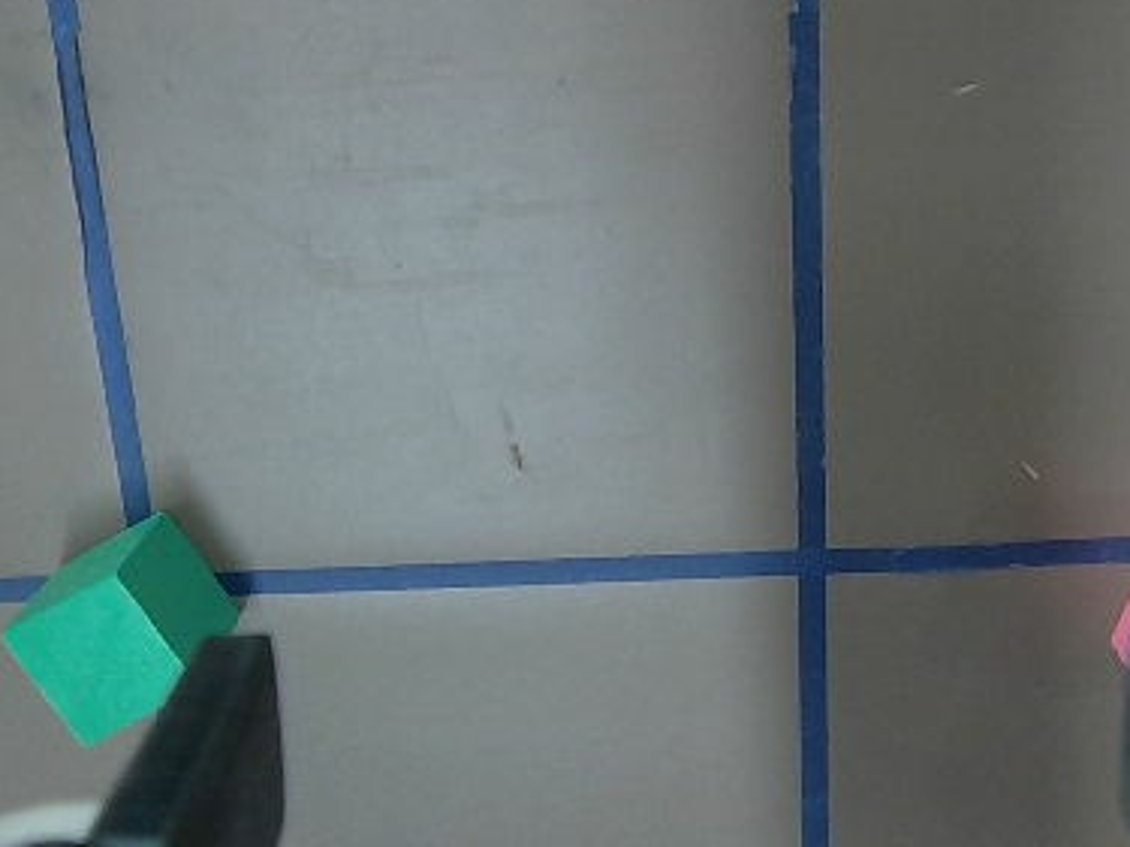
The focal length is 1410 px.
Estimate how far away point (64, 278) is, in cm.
48.1
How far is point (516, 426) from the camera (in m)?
0.489
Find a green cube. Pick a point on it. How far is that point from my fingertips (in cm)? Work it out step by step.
Where the fingertips would meet: pixel (701, 655), depth ≈ 15.9 cm
Green cube: pixel (103, 640), depth ≈ 45.7 cm
Ahead = object depth - fingertip depth = 45.7 - 15.9 = 29.8 cm
Right of the fingertips ≈ -17.2 cm
Down from the fingertips ≈ 6.8 cm
Total distance = sqrt(ahead^2 + right^2 + down^2) = sqrt(29.8^2 + (-17.2)^2 + 6.8^2) = 35.1 cm
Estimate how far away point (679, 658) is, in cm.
51.1
